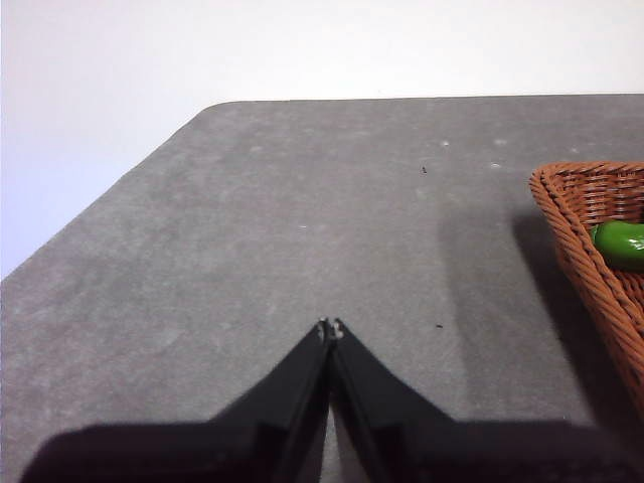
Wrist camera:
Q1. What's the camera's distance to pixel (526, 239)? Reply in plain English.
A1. The distance between the lens and pixel (526, 239) is 14.9 inches.

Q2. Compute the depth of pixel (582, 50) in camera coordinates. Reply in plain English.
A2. From where the picture was taken, pixel (582, 50) is about 27.0 inches away.

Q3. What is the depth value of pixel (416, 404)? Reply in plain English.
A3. Looking through the camera, pixel (416, 404) is about 3.3 inches away.

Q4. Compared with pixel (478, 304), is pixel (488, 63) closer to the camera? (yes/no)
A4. no

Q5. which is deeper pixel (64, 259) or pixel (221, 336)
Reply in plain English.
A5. Looking at pixel (64, 259) and pixel (221, 336), the one further back is pixel (64, 259).

